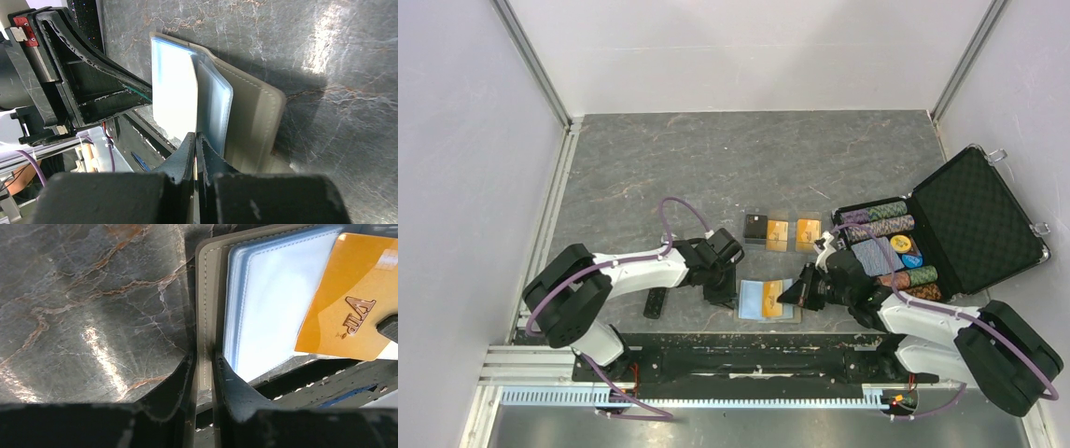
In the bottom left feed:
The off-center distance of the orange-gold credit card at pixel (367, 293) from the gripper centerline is 8.5 centimeters right.
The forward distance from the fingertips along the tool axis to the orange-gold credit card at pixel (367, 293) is 1.8 centimeters.
